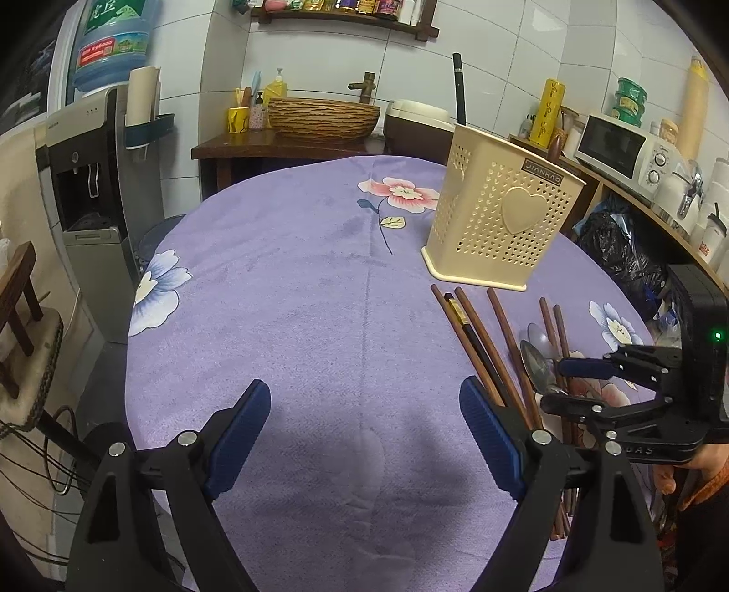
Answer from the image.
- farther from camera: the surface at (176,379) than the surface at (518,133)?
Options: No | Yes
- No
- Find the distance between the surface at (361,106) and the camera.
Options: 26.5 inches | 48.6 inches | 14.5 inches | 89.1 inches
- 26.5 inches
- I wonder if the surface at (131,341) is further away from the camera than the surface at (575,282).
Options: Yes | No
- No
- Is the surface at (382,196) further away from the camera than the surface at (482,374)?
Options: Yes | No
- Yes
